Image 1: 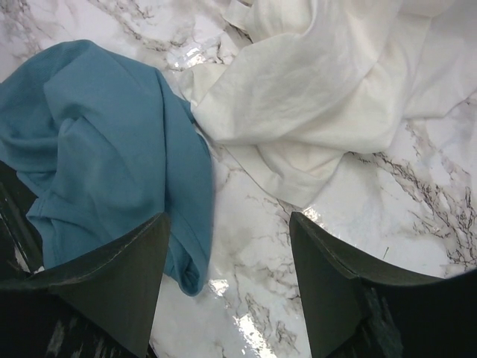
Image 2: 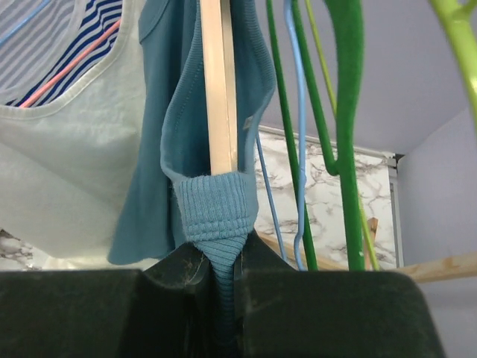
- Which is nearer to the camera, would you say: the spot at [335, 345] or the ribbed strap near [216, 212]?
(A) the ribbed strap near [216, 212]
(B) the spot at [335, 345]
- (B)
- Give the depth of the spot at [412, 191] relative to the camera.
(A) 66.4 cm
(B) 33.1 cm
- (A)
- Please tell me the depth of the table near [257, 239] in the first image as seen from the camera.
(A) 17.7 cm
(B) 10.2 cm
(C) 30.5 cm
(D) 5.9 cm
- (C)
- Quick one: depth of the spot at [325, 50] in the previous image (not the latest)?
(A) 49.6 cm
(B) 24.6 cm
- (B)
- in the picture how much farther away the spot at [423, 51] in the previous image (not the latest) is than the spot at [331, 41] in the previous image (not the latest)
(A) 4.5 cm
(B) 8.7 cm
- (A)
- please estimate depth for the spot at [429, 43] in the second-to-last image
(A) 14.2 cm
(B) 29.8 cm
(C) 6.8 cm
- (B)
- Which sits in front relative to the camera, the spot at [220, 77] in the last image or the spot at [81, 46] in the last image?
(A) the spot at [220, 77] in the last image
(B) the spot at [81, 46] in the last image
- (A)
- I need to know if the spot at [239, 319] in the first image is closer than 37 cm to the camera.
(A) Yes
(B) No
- (A)
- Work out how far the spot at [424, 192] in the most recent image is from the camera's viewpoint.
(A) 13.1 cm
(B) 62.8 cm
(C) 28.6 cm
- (B)
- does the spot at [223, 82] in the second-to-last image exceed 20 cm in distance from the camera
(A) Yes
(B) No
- (A)
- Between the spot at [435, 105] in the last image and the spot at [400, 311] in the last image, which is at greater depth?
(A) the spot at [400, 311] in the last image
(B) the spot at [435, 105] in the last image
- (B)
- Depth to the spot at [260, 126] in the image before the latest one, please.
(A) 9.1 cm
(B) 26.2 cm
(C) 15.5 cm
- (B)
